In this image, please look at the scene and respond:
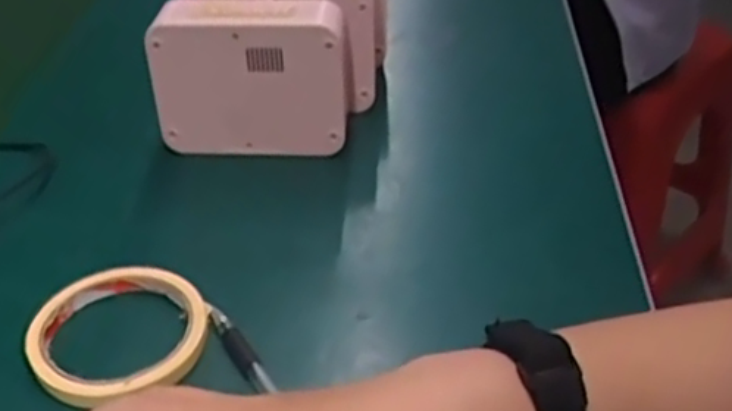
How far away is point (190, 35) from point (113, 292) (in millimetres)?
174

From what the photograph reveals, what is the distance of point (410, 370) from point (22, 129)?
373mm

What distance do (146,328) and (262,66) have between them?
0.604ft

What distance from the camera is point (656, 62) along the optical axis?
116.6cm

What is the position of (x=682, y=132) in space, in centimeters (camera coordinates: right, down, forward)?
(48.6, -11.2, 130.7)

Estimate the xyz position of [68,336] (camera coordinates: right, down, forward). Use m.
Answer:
(-0.168, 0.074, 0.469)

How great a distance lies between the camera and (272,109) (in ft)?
1.851

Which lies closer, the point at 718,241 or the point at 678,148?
the point at 678,148

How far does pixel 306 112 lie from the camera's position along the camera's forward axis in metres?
0.565

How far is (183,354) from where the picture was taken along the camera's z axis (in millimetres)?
430

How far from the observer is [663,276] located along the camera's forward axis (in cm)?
147.1

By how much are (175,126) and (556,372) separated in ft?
1.104

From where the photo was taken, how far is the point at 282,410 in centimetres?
33.7

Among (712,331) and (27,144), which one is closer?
(712,331)

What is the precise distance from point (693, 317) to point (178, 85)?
348 mm

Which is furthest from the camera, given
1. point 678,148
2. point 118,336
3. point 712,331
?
point 678,148

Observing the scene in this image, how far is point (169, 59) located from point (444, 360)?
296mm

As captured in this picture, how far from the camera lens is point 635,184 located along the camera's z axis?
1.329 metres

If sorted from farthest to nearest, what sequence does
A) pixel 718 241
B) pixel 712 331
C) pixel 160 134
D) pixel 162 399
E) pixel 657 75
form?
pixel 718 241 → pixel 657 75 → pixel 160 134 → pixel 712 331 → pixel 162 399

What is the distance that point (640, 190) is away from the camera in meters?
1.350

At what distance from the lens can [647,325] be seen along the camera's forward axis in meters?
0.393

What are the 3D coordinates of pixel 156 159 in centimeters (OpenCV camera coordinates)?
(-14.6, -3.2, 58.3)
